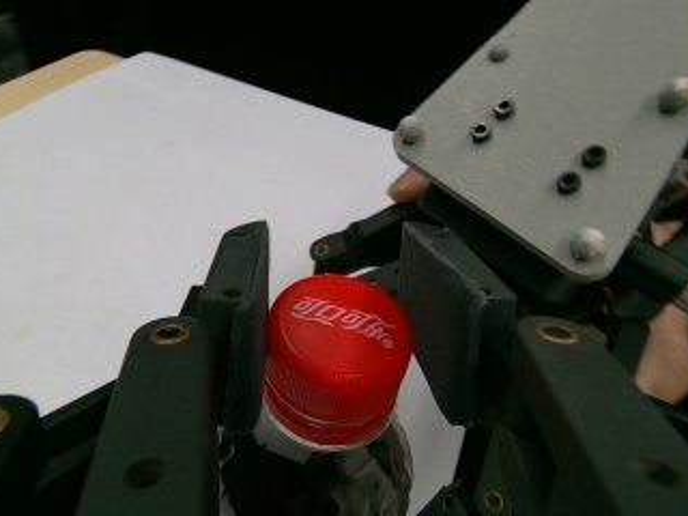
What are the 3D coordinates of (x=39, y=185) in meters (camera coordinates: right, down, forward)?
(-0.257, -0.061, 0.371)

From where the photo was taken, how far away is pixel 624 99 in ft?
0.368

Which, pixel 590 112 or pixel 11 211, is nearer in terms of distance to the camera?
pixel 590 112

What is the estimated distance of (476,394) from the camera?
87 mm

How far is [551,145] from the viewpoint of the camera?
11.2cm

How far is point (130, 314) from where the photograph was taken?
11.97 inches

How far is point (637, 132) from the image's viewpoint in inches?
4.30

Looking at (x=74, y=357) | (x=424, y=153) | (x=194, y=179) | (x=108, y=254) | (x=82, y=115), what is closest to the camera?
(x=424, y=153)

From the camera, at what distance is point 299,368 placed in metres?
0.089

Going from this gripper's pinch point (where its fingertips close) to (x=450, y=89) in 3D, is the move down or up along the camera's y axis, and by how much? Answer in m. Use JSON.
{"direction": "up", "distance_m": 0.050}

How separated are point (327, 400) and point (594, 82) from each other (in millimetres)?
96

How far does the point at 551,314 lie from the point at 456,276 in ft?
0.237

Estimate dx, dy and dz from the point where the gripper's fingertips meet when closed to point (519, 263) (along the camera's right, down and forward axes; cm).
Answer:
(5.2, -0.6, 3.0)

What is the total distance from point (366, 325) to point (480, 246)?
69mm

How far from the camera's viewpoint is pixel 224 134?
468mm

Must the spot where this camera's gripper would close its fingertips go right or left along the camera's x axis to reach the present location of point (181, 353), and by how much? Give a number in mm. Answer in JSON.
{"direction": "left", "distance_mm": 24}

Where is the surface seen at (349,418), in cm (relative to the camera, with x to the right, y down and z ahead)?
(0.1, 3.1, 9.0)

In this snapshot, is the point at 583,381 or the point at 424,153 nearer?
the point at 583,381

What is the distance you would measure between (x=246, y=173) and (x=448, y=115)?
13.29 inches

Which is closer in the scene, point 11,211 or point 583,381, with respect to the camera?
point 583,381

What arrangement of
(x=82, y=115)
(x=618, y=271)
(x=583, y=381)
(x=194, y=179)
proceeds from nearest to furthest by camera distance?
(x=583, y=381) → (x=618, y=271) → (x=194, y=179) → (x=82, y=115)

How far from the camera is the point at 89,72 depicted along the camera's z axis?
0.531 metres

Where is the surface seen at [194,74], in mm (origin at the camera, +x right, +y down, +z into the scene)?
(-181, -222, 548)

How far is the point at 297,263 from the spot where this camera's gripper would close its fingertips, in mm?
254

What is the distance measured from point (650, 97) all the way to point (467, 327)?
73 millimetres

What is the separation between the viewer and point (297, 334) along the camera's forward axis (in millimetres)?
93
